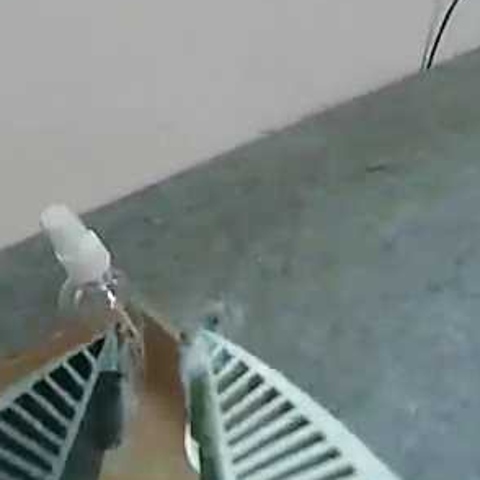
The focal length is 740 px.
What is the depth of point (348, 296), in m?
0.486
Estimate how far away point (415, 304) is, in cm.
47.5
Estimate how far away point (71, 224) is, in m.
0.346
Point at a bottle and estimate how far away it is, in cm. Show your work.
Position in the image: (95, 296)
Edges: (80, 322), (132, 298)
Span in the image = √((132 - 80)² + (322 - 298)²) = 57 px
Real span ≈ 3.1 cm
Depth = focal length × real span / span in the image = 740 × 3.1 / 57 = 40.2 cm
